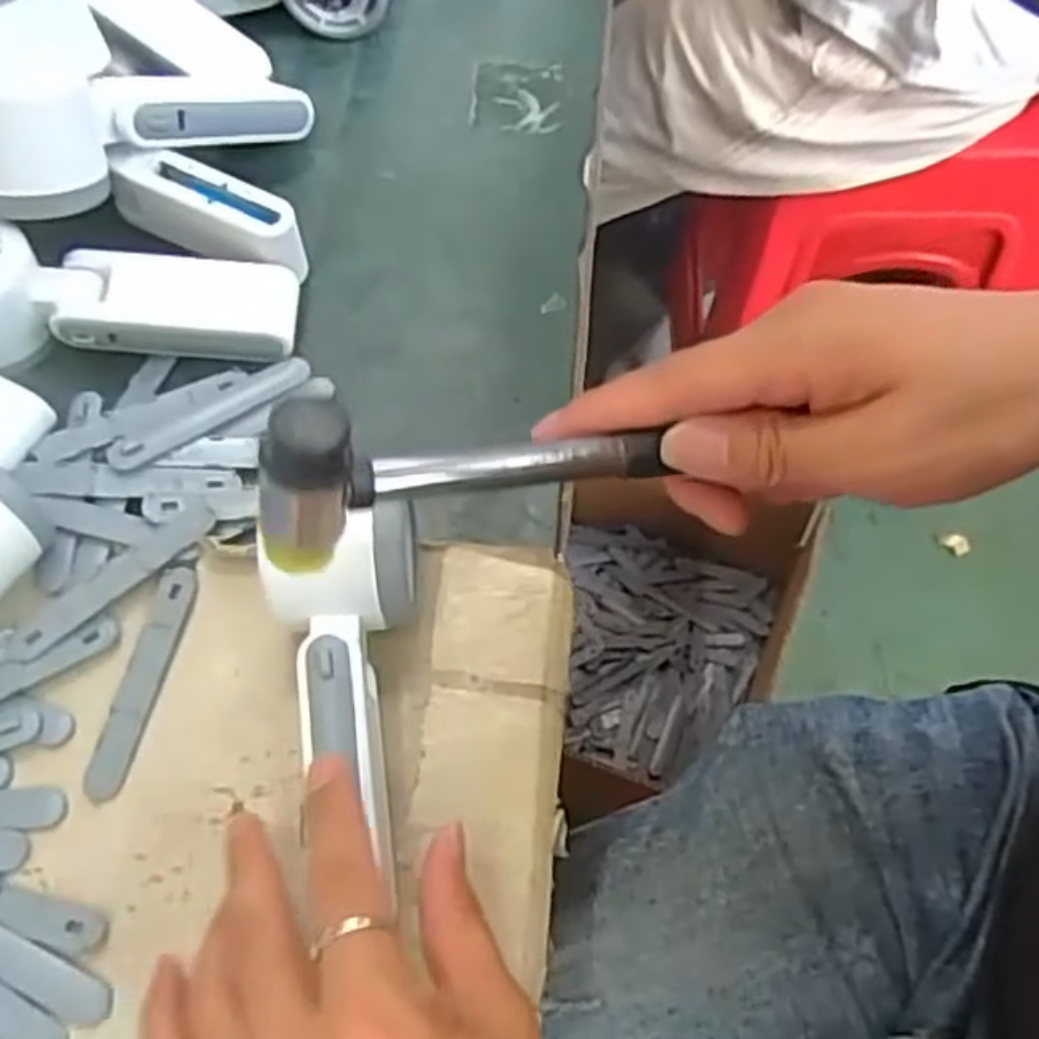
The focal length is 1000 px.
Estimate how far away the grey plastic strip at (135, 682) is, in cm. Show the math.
Opposite edges: (189, 560), (95, 802)
Physical size ~ 10.3 cm
Size in pixels = sqrt((189 - 95)**2 + (802 - 560)**2) = 260 px
Depth = focal length * physical size / size in pixels = 1000 * 10.3 / 260 = 39.6 cm
